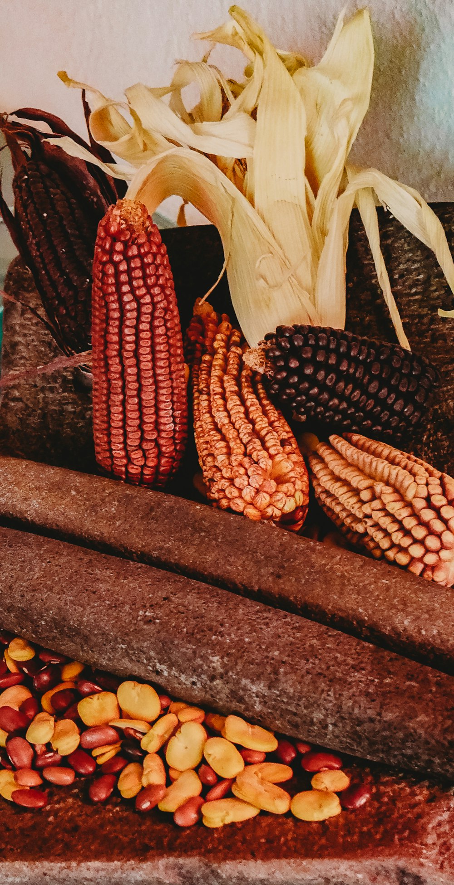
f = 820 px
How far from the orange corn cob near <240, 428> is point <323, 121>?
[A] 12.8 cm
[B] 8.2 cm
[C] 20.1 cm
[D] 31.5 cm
[C]
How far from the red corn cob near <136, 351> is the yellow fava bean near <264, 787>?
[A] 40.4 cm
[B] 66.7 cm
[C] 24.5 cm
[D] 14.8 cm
[C]
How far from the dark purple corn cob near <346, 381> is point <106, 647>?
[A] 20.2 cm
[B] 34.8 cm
[A]
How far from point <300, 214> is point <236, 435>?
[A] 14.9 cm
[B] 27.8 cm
[A]
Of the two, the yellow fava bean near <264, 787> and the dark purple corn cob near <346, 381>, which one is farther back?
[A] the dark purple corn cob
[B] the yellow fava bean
[A]
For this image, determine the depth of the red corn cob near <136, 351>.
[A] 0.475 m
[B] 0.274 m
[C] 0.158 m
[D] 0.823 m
[A]
